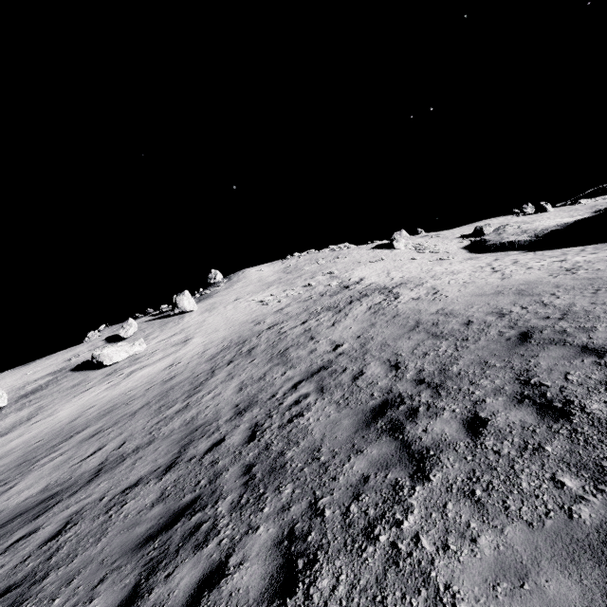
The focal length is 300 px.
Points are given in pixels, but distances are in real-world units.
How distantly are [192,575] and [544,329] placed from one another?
332 inches

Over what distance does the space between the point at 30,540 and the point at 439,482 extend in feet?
26.6

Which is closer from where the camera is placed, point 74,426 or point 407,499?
point 407,499

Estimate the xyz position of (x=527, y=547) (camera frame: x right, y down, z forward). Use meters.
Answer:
(1.97, 2.15, 2.67)

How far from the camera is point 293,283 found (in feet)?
126

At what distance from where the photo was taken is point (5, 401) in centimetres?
1972

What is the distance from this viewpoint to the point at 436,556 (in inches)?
113

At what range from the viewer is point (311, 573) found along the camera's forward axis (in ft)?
10.4

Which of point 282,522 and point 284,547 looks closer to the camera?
point 284,547

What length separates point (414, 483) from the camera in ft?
12.8

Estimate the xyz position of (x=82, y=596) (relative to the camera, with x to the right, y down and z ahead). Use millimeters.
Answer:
(-2974, 3947, 4094)

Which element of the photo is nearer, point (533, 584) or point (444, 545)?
point (533, 584)

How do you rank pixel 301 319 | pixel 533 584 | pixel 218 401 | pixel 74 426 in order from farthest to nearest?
1. pixel 301 319
2. pixel 74 426
3. pixel 218 401
4. pixel 533 584

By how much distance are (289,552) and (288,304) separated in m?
24.5

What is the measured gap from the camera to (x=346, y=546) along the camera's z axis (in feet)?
10.9

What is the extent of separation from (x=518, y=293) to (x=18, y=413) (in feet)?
88.7

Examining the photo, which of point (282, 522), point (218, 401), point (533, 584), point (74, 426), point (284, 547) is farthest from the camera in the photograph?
point (74, 426)

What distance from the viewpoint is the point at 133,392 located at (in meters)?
16.1

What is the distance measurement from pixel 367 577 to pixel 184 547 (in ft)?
9.26

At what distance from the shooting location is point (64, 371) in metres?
25.0

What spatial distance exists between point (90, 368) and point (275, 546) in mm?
25844

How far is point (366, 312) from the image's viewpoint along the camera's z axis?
51.8 ft

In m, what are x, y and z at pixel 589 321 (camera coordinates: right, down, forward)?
(6.45, 0.42, 6.85)
